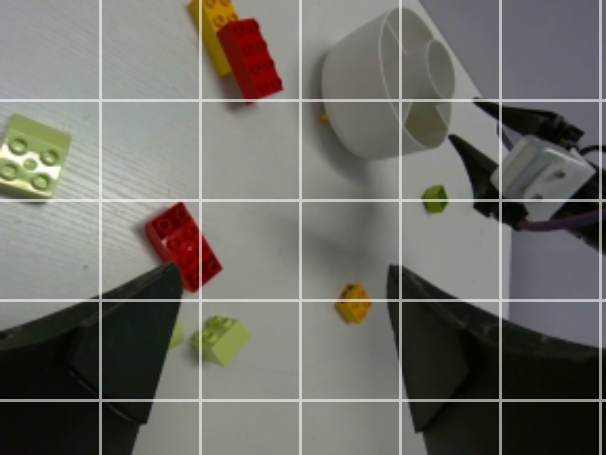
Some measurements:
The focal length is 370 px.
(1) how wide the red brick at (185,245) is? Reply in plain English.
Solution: Measured across, the red brick at (185,245) comes to 3 cm.
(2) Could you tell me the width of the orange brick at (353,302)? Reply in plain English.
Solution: The orange brick at (353,302) measures 4 cm across.
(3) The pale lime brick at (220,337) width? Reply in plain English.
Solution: To fit around the pale lime brick at (220,337), the fingers should spread 4 cm.
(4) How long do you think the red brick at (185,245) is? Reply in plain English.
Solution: In the real world, the longest dimension of the red brick at (185,245) is about 6 cm.
